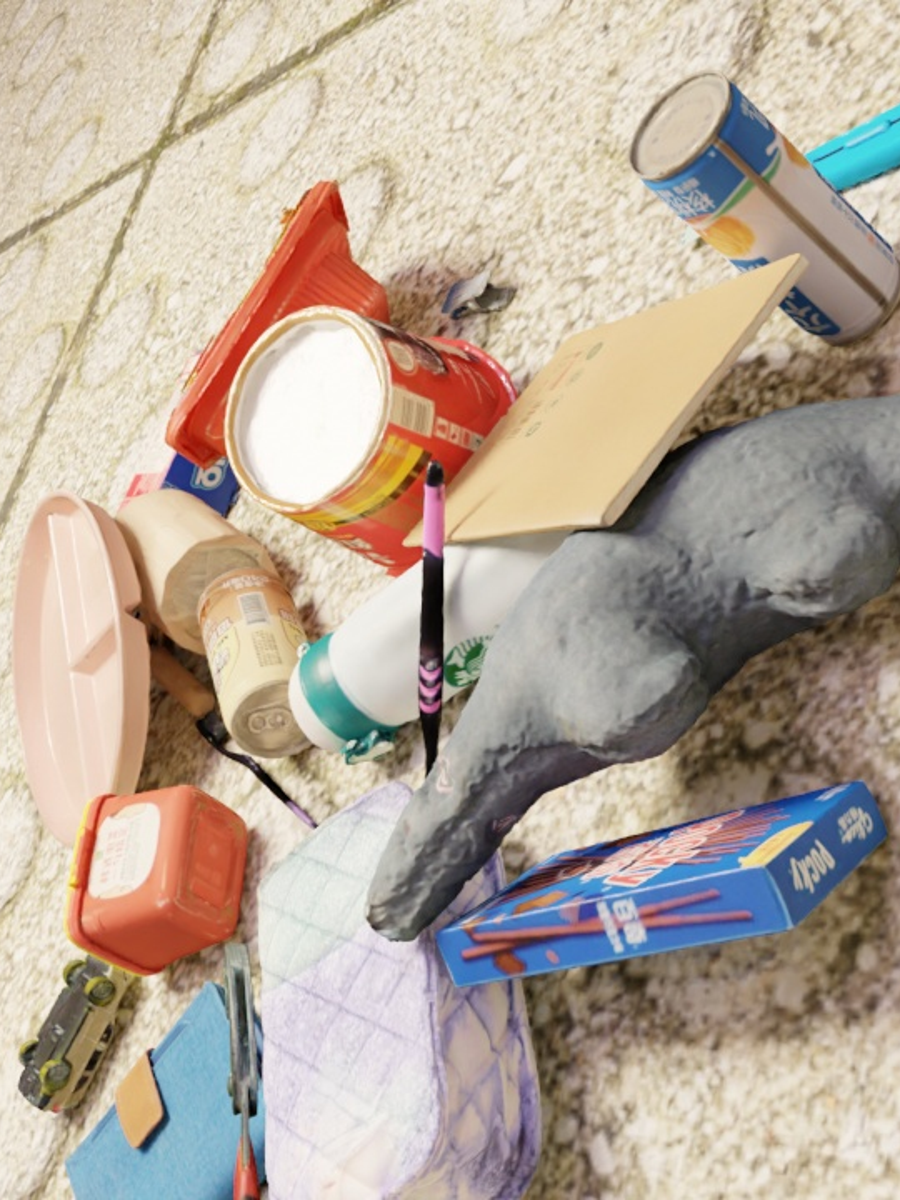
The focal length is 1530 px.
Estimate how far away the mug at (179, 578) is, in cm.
97.5
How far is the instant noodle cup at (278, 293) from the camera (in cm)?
95.8
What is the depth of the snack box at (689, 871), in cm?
57.7
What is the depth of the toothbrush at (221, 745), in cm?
87.0
